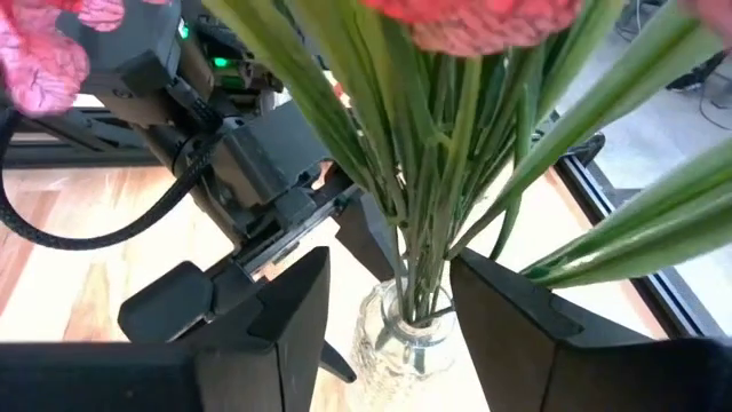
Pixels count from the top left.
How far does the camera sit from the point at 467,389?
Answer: 27.9 cm.
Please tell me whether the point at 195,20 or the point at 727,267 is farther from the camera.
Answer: The point at 727,267.
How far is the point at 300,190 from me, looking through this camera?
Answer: 19.8 cm.
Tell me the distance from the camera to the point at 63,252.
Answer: 31.0 cm.
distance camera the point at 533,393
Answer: 6.5 cm.
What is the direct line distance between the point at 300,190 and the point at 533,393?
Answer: 15.3 cm.
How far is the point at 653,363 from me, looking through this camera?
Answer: 4.1 cm.
